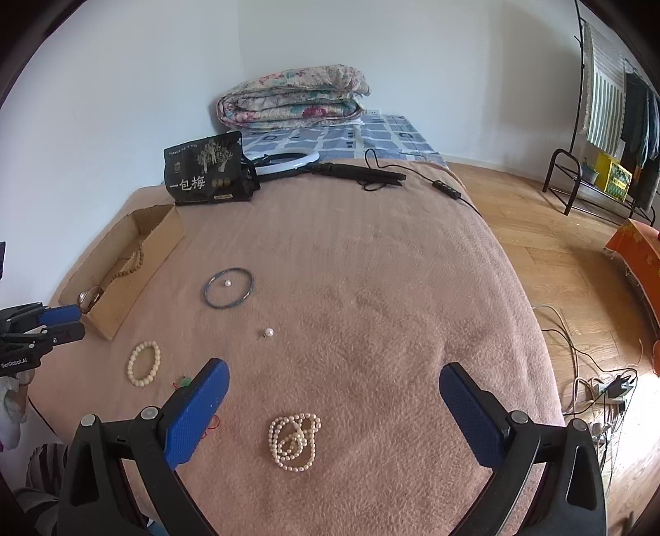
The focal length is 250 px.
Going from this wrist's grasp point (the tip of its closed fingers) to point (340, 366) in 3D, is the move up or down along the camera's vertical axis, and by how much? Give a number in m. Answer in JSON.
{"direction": "down", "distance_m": 0.041}

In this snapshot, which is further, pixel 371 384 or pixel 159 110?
pixel 159 110

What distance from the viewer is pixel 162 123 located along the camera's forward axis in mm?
691

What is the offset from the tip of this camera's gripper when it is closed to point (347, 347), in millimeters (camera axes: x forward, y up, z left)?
(123, -24, -16)

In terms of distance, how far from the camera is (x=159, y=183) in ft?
2.53

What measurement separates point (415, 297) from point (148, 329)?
1.151 ft

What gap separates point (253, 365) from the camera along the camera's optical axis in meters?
0.24

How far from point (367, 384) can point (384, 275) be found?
0.14 meters

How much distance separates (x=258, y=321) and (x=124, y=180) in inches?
31.21

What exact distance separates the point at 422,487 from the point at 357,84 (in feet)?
4.27

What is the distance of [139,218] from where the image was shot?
423mm

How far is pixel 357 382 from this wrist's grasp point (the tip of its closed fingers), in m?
0.11

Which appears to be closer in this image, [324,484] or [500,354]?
[324,484]

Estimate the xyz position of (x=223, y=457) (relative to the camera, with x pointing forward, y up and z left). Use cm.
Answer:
(17.7, -15.4, 9.6)

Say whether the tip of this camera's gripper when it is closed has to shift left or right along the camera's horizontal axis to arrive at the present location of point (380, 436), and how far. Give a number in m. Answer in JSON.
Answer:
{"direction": "right", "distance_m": 0.042}

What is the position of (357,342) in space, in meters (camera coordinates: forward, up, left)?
(0.255, -0.057, -0.028)

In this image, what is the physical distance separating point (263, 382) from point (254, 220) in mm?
305

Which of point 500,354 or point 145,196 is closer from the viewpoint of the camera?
point 500,354

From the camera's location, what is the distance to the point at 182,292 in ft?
1.05

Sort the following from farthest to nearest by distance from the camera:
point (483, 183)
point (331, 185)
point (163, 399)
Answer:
point (483, 183)
point (331, 185)
point (163, 399)

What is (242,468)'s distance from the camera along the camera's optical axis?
0.563 ft

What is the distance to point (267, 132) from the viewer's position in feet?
3.51

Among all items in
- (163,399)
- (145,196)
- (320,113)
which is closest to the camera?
(163,399)

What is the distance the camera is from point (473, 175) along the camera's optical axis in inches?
54.02

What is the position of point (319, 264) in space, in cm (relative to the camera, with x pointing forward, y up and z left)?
(33.8, 3.0, 1.5)

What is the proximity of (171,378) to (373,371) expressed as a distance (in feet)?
0.72

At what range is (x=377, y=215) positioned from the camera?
0.42m
